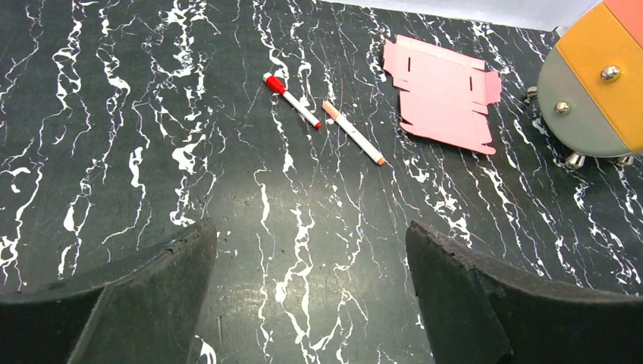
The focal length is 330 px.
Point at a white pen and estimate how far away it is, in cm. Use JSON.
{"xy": [362, 142], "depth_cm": 45.9}
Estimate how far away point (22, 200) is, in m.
0.325
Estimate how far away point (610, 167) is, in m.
0.588
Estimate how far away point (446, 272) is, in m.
0.102
